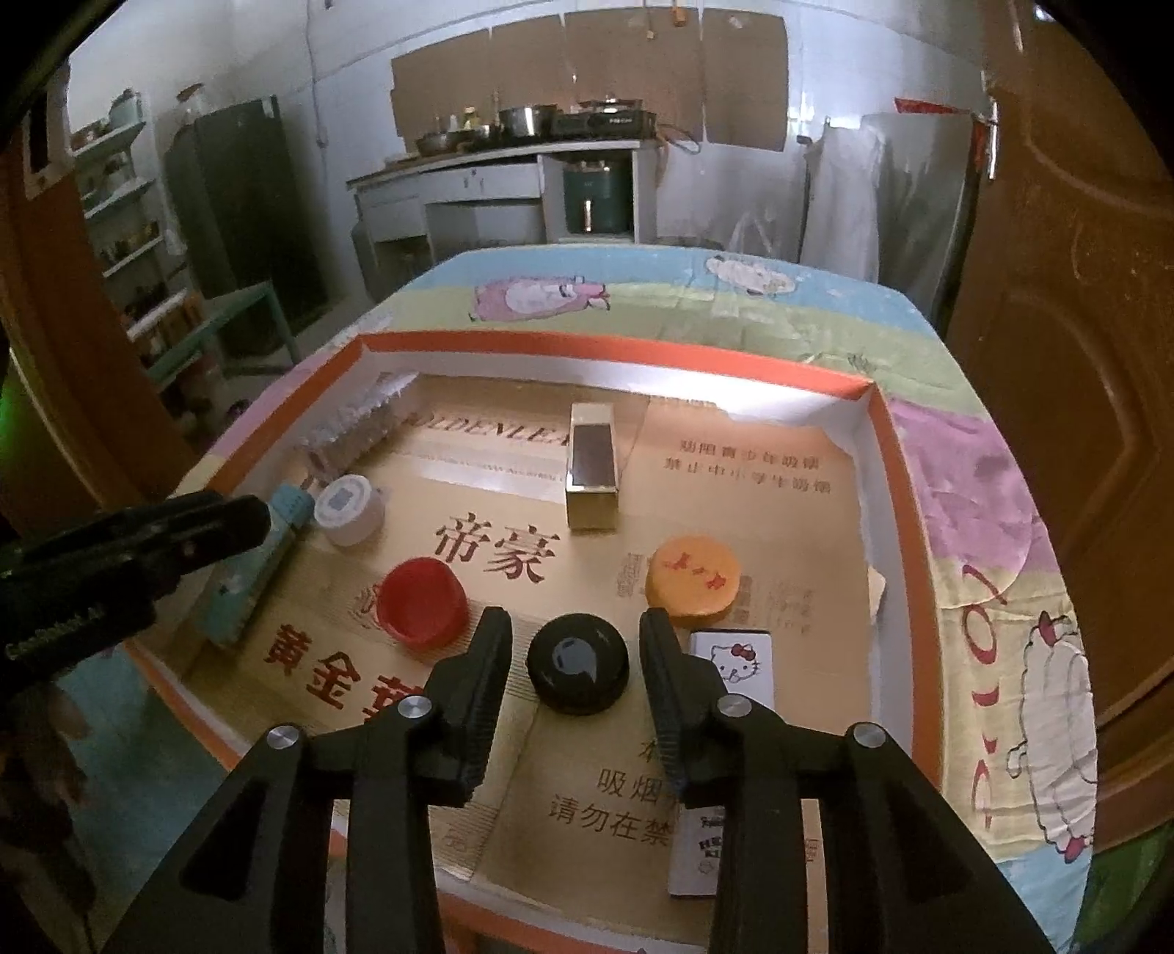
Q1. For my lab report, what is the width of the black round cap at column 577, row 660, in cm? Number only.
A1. 2.9

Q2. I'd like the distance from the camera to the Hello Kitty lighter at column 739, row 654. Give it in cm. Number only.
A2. 11.8

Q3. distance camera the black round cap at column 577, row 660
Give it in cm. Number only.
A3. 12.1

